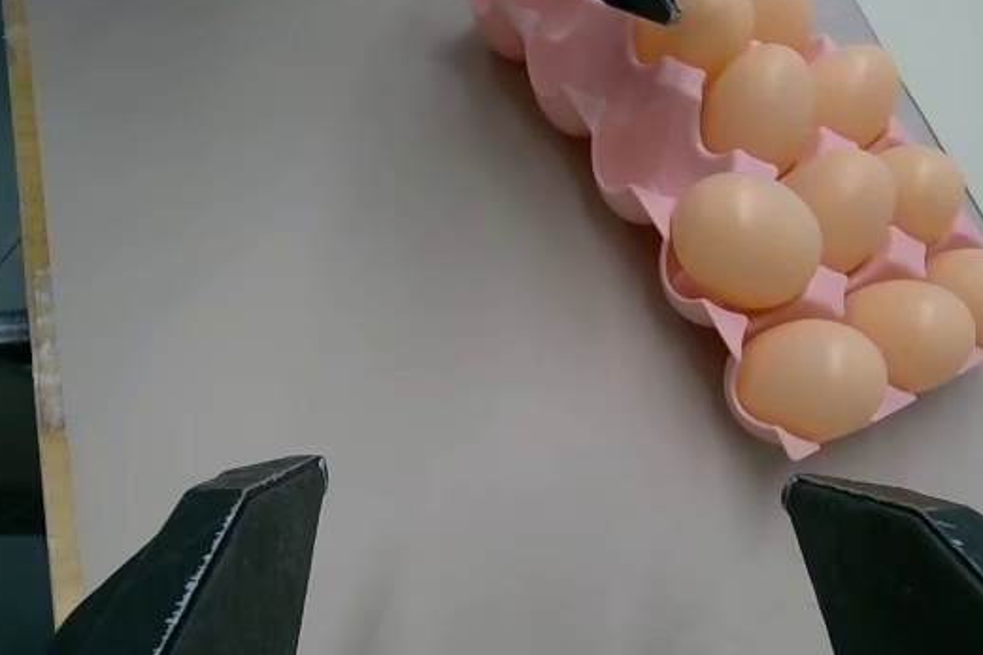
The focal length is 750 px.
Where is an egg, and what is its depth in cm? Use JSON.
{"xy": [744, 235], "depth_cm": 22.1}
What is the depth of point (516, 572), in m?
0.208
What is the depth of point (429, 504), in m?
0.210
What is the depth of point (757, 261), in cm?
22.3
